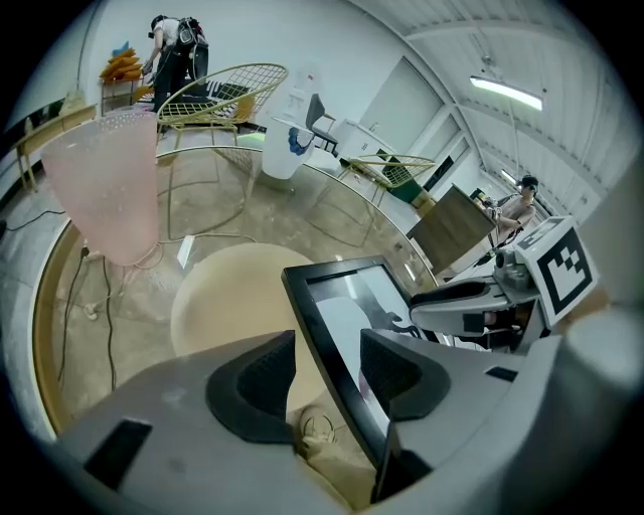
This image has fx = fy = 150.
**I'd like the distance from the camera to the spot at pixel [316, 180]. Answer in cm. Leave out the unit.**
38.0

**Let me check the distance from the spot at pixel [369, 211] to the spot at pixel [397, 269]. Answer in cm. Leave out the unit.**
17.0

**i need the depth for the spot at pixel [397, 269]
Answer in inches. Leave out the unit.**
14.0

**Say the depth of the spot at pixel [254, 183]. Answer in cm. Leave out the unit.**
32.4

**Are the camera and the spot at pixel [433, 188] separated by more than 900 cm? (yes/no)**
No.

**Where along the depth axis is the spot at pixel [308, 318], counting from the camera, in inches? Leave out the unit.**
4.3

